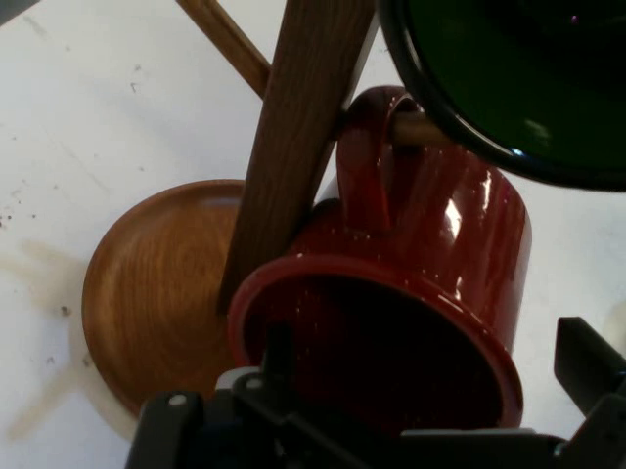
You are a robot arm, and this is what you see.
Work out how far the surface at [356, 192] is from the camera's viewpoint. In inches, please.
6.9 inches.
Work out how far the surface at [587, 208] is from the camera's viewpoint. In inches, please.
16.3 inches.
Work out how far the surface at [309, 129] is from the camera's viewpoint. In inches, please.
6.9 inches.
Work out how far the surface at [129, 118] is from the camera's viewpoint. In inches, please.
14.2 inches.
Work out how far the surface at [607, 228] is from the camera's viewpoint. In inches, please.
16.0 inches.
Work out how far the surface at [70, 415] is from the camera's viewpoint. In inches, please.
9.8 inches.
